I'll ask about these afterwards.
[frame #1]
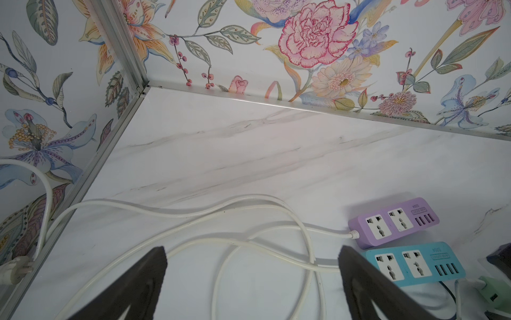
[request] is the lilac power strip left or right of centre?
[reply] right
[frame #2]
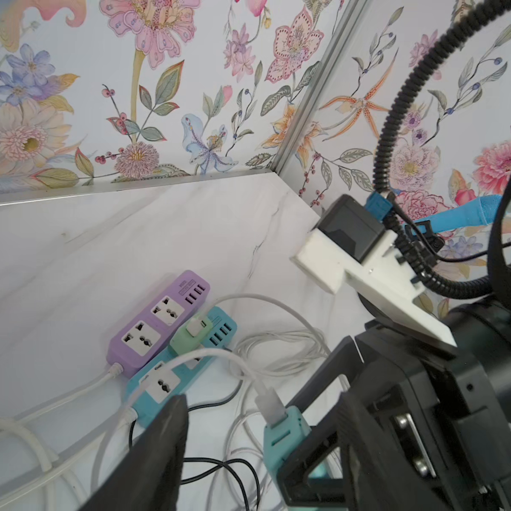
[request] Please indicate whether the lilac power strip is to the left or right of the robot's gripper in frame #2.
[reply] left
